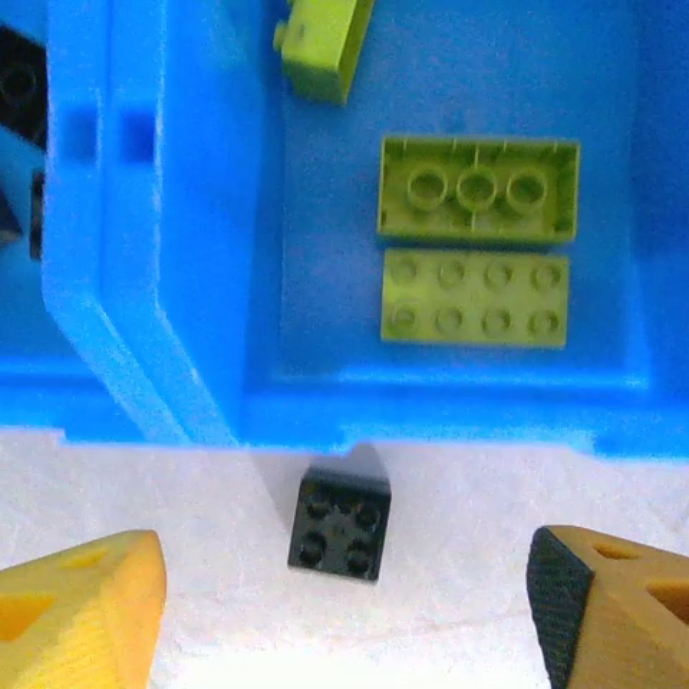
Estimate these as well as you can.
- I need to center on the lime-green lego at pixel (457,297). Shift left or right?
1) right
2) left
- 1
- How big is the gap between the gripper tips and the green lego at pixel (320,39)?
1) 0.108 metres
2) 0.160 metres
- 2
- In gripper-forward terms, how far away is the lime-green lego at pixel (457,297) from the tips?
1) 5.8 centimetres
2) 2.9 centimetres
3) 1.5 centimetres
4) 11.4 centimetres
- 4
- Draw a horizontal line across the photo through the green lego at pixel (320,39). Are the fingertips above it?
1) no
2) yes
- 1
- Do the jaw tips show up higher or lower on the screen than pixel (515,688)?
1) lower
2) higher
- 2
